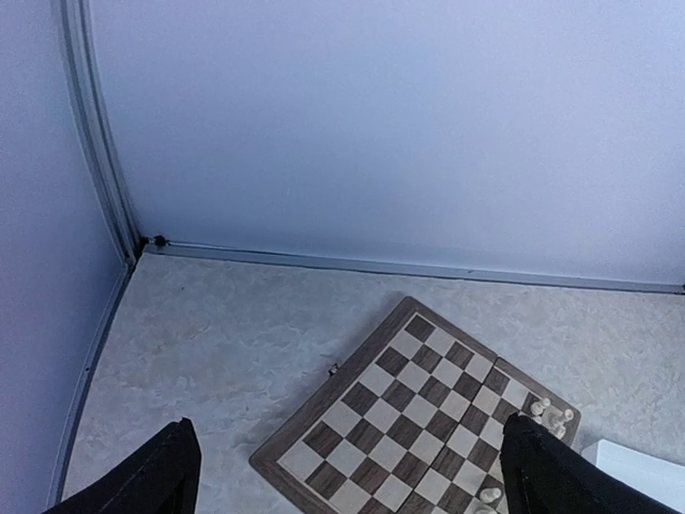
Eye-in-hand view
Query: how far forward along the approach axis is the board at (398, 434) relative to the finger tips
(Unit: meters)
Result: About 0.182 m
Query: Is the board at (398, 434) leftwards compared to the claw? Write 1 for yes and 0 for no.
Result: 0
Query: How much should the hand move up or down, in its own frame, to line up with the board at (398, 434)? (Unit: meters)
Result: 0.237 m down
